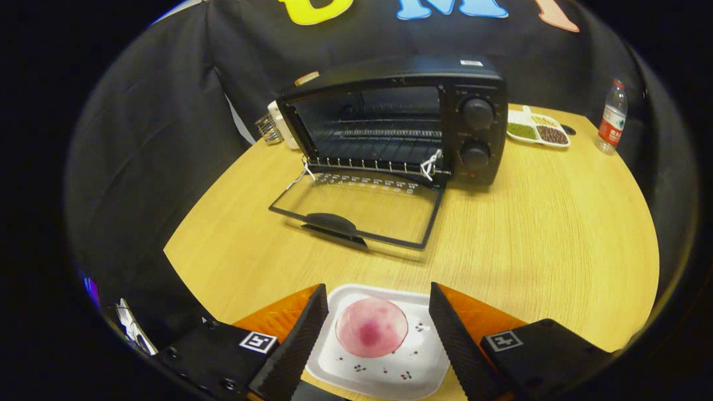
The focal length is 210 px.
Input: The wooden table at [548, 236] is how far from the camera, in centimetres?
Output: 19.1 cm
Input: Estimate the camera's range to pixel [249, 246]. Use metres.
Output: 0.346 m
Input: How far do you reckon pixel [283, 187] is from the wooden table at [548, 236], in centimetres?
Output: 48.8 cm
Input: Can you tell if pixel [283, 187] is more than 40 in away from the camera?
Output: No
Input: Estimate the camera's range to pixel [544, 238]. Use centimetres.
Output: 19.2 cm
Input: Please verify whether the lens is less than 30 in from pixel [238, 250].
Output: Yes
